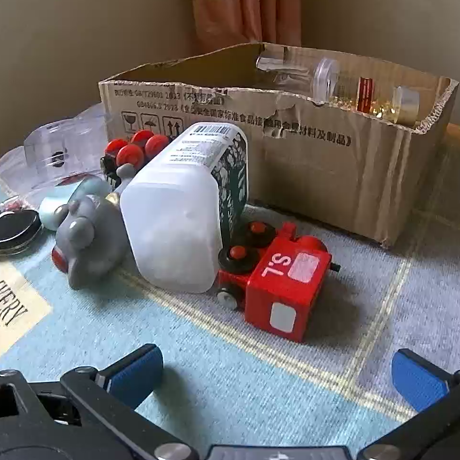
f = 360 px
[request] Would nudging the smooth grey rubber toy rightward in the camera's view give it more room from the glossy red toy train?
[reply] no
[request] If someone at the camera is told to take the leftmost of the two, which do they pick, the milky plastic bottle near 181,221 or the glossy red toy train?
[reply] the milky plastic bottle
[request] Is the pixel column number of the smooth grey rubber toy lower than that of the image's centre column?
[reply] yes
